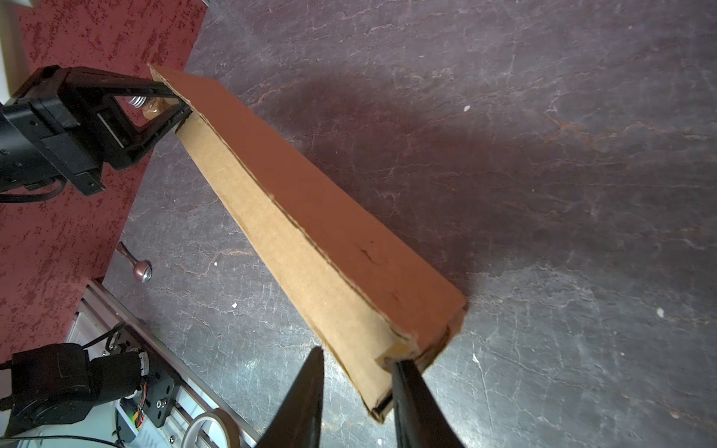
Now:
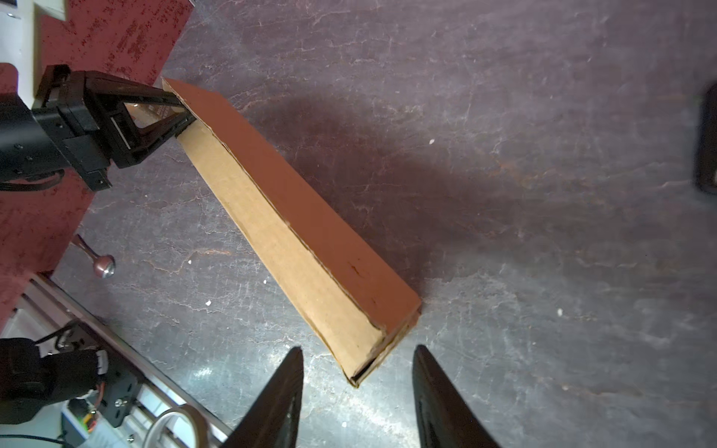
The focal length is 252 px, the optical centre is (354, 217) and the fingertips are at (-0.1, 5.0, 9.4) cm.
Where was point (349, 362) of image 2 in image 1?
[369, 387]
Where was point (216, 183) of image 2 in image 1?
[213, 176]
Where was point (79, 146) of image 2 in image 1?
[60, 145]
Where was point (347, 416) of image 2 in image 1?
[382, 432]
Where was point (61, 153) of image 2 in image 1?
[43, 155]
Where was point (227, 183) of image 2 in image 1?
[224, 174]
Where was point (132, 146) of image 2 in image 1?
[125, 144]
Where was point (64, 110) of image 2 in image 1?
[37, 106]
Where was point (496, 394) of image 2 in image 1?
[570, 418]
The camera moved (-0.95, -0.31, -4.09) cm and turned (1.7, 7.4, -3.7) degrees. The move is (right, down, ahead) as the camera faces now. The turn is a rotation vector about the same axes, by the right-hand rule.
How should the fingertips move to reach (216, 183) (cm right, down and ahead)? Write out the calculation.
Match in image 1: (213, 176)
Lens distortion: small
With the camera's turn undone = (213, 176) rotated by (-1.7, -7.4, 3.7) degrees = (171, 170)
Shift in x = 171 - 216 = -45 px
Pixels from centre = 171 - 354 = -183 px
Depth = (focal length × move right - pixels from centre × move ahead) / shift = (252 × (-0.95) - (-183) × (-4.09)) / (-45) = (-239.4 - 748.47) / (-45) = -987.87 / (-45) = 22.0 cm
Right of the camera ≈ -12.1 cm
Down from the camera ≈ -2.7 cm
Offset = (right, down, depth) - fingertips = (-12.1, -2.7, 22.0) - (-0.1, 5.0, 9.4) = (-12.0, -7.7, 12.6) cm
If I closed now, would that point be between the fingertips? no
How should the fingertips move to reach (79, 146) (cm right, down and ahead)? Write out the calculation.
Match in image 1: (60, 145)
Lens distortion: small
With the camera's turn undone = (60, 145) rotated by (-1.7, -7.4, 3.7) degrees = (-21, 117)
Shift in x = -21 - 79 = -100 px
Pixels from centre = -21 - 354 = -375 px
Depth = (focal length × move right - pixels from centre × move ahead) / shift = (252 × (-0.95) - (-375) × (-4.09)) / (-100) = (-239.4 - 1533.75) / (-100) = -1773.15 / (-100) = 17.7 cm
Right of the camera ≈ -19.4 cm
Down from the camera ≈ -4.7 cm
Offset = (right, down, depth) - fingertips = (-19.4, -4.7, 17.7) - (-0.1, 5.0, 9.4) = (-19.3, -9.7, 8.3) cm
If I closed now, would that point be between the fingertips? no
